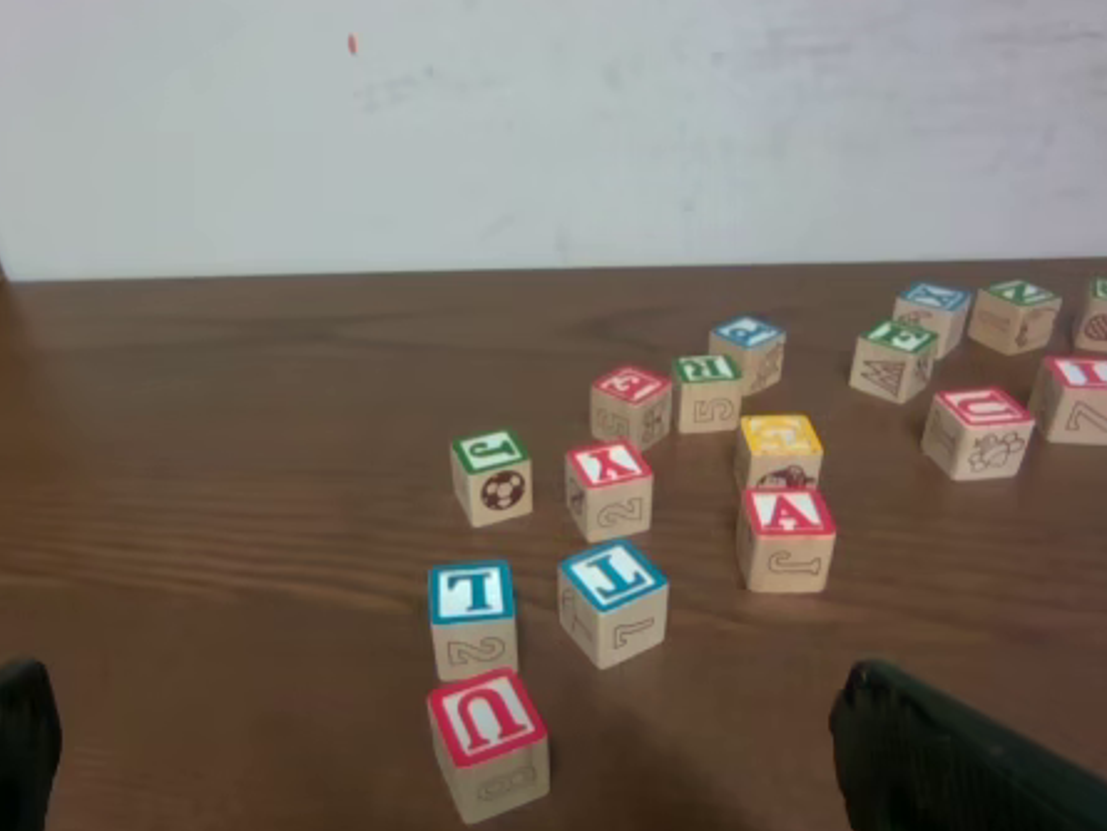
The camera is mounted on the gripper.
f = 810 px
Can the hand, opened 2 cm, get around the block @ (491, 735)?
no
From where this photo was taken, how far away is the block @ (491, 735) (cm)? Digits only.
24.5
